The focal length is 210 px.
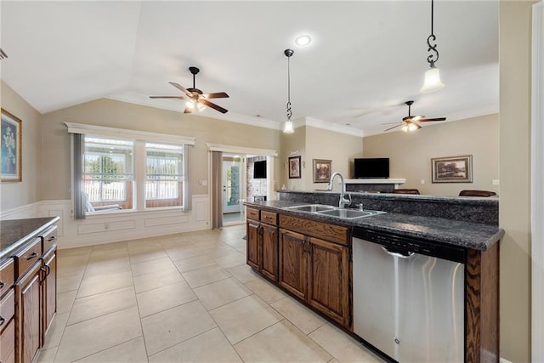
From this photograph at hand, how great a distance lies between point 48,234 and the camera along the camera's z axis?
1639 mm

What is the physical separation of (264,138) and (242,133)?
2.44ft

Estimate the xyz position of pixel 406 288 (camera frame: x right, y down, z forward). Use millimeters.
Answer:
(845, 672, 1341)

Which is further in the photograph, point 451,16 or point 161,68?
point 161,68

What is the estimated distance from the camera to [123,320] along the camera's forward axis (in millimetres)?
1900

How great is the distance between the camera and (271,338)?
170 centimetres

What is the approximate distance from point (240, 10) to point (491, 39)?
3.04 meters

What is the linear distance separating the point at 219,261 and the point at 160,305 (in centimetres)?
119

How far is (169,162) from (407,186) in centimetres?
695

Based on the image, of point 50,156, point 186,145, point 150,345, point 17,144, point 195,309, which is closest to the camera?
point 150,345

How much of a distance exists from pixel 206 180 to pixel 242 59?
10.1 feet

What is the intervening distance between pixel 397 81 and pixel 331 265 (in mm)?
3570

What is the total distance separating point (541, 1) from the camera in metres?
1.25

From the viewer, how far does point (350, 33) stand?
2502 mm

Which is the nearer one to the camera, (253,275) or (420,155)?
(253,275)

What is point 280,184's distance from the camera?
22.0 ft

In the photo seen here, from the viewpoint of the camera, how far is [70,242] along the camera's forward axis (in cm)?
382

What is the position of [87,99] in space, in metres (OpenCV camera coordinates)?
(-3.25, -1.46, 3.78)

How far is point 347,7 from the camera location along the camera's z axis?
212cm

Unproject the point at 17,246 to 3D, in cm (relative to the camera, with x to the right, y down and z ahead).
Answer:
(-138, 35, 116)

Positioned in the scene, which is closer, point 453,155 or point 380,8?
point 380,8

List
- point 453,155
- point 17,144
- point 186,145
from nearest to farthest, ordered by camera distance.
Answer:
point 17,144
point 186,145
point 453,155

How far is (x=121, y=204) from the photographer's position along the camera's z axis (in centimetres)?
448
